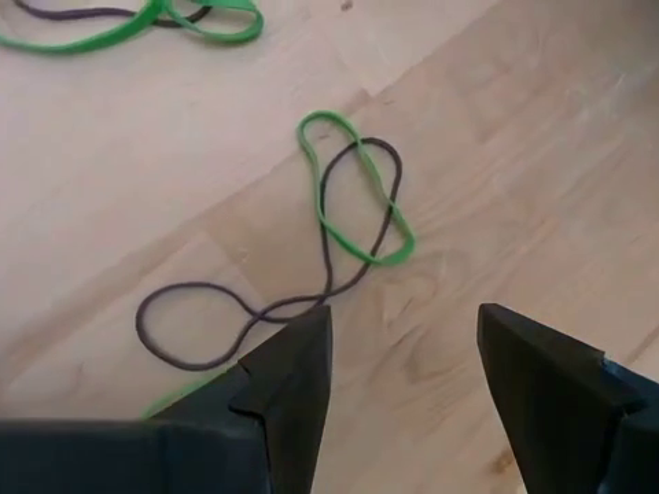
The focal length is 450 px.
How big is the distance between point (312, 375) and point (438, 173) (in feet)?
0.469

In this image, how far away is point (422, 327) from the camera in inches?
8.11

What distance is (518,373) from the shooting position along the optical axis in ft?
0.265

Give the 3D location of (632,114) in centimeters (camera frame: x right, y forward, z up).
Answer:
(15.6, 21.7, 6.8)

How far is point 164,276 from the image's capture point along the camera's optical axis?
18.7 cm

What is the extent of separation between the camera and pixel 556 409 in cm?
6.8

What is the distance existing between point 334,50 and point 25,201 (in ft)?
0.450

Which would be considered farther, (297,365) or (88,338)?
(88,338)

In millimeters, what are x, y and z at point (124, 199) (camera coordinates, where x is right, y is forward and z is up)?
(-82, 183, 19)

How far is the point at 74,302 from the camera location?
7.20 inches

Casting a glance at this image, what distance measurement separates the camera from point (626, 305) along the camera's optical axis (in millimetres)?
223

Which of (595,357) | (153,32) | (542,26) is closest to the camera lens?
(595,357)

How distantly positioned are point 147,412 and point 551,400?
0.557ft

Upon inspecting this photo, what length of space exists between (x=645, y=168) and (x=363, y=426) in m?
0.196

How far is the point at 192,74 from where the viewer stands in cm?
18.4

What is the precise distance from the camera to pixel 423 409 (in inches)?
8.22

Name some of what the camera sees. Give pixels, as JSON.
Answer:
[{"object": "green rubber band", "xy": [359, 192]}]

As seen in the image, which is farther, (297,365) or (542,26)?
(542,26)
